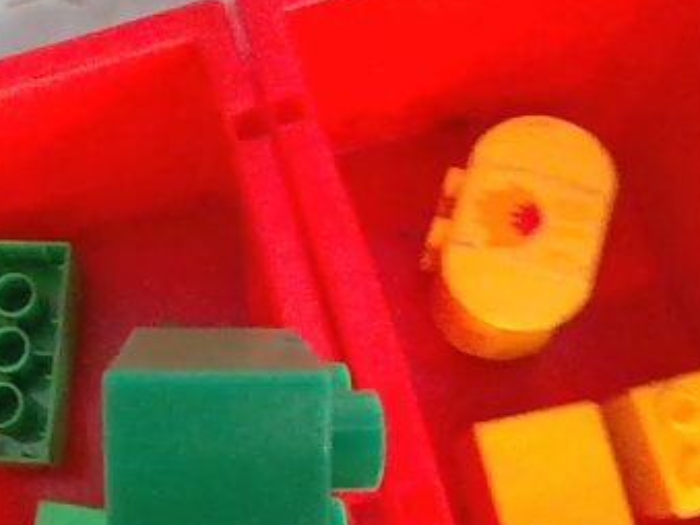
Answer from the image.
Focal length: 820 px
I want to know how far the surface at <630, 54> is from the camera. It's 9.8 inches away.
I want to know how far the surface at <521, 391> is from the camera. It's 9.6 inches away.
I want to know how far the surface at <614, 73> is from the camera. It's 10.2 inches away.
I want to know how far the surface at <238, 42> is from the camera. It's 7.6 inches away.
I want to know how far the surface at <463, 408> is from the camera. It's 9.5 inches away.
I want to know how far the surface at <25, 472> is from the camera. It's 8.8 inches away.
